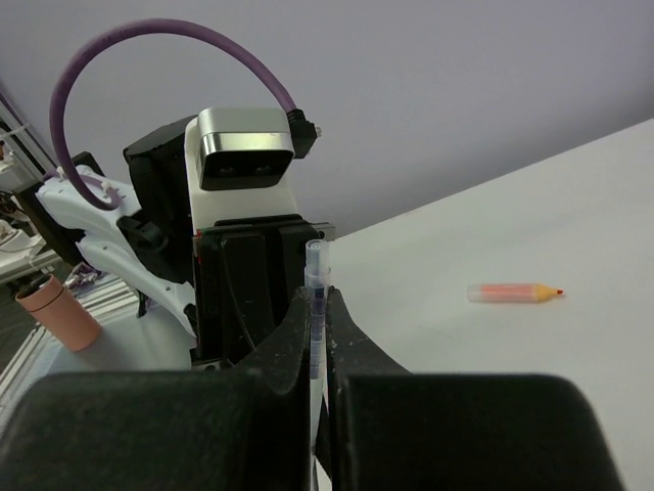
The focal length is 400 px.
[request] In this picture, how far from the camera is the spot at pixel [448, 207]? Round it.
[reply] 26 in.
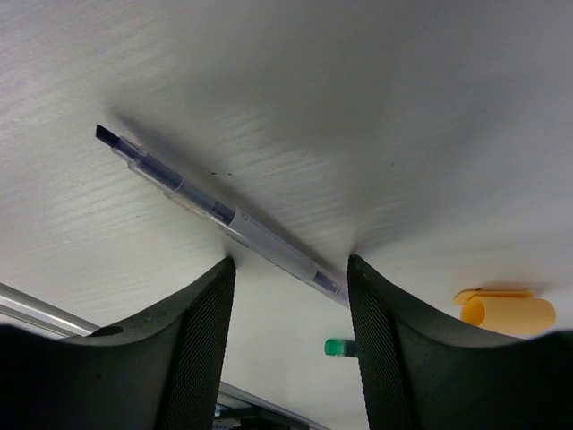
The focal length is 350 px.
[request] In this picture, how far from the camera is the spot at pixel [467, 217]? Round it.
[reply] 5 in.
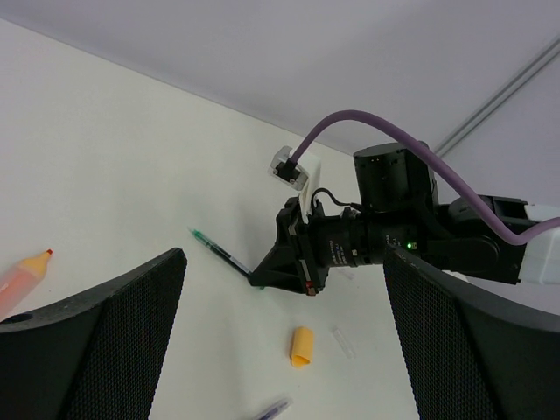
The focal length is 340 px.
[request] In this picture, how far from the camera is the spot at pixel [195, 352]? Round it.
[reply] 13 in.
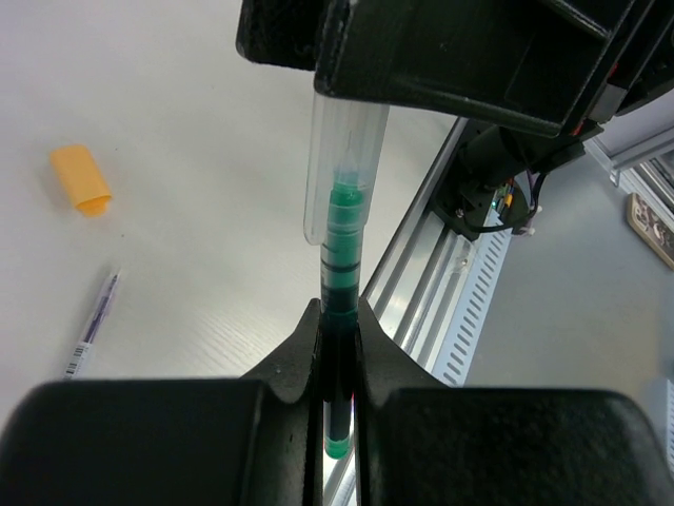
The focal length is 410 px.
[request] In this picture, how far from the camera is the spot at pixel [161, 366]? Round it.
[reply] 10 in.
